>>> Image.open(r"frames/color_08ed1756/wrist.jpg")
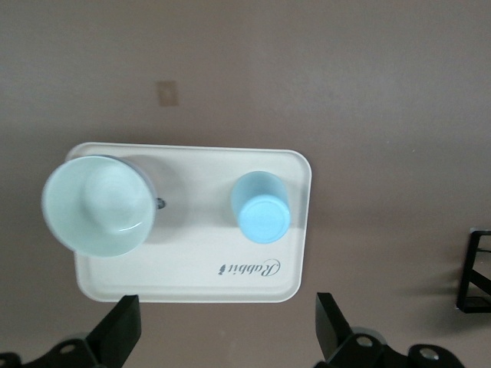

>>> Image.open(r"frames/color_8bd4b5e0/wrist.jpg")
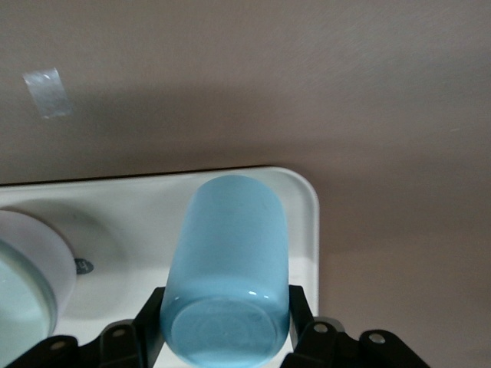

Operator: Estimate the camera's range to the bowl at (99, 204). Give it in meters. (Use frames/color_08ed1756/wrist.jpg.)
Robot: 0.371
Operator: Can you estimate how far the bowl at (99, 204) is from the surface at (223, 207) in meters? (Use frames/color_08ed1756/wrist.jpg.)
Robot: 0.155
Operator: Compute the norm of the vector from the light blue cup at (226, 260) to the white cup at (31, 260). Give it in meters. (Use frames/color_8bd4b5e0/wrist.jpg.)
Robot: 0.155
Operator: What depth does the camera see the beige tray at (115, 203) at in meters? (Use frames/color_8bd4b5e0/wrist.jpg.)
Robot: 0.233
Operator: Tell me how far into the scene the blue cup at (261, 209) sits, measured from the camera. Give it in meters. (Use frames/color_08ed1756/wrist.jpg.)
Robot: 0.304
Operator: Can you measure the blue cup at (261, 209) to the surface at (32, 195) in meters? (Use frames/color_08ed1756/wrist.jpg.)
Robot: 0.302
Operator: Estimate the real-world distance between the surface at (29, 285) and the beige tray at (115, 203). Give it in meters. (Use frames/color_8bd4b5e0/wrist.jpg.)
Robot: 0.076
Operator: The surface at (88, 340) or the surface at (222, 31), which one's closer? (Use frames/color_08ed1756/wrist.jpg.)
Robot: surface at (88, 340)
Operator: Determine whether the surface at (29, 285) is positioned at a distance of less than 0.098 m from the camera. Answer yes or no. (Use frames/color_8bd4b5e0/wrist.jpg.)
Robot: No.
